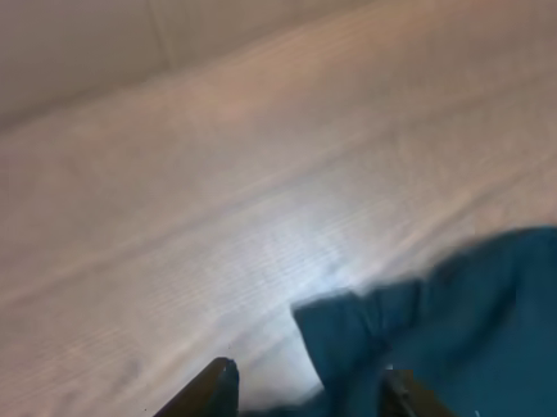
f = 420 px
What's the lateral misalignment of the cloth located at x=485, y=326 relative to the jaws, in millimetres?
147 to the right

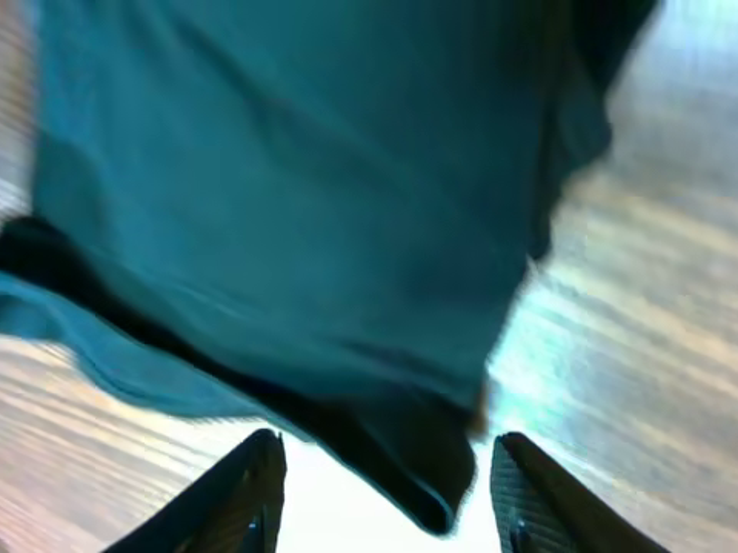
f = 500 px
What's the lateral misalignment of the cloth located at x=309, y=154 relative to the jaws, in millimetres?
23 to the left

